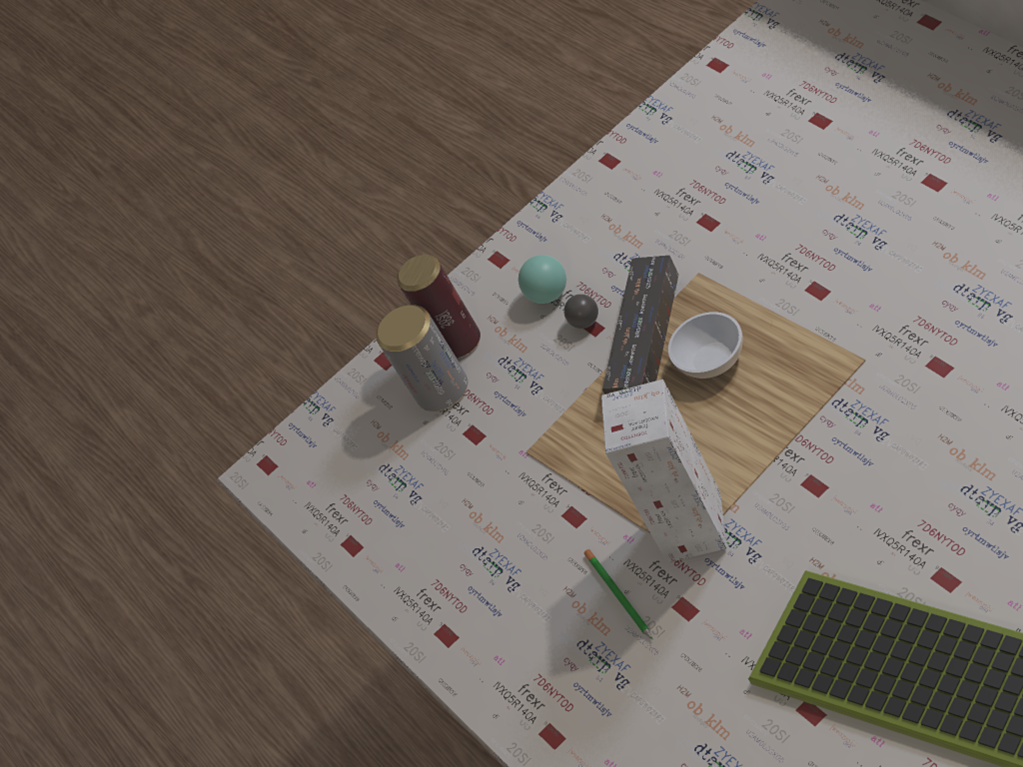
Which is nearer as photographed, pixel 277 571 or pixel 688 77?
pixel 688 77

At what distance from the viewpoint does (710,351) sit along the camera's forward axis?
90.67 inches

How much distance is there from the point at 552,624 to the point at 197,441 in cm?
152.3

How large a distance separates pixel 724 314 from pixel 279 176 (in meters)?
1.791

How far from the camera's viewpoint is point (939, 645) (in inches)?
77.30

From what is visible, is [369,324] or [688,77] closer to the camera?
[688,77]

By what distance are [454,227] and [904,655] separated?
6.008 ft

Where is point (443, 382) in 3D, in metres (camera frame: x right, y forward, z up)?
(-0.078, 2.370, 0.002)

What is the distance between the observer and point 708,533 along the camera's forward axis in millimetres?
2116

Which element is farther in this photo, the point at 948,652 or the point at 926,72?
the point at 926,72

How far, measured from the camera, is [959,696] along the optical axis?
1.925 m

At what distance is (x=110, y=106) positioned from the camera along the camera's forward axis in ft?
13.964

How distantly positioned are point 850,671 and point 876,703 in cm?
4.4

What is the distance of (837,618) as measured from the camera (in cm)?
202.2

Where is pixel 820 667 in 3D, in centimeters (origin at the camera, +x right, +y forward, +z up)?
(29.6, 199.9, -27.2)

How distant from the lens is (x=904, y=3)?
2.539 metres

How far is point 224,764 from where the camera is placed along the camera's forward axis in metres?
3.120
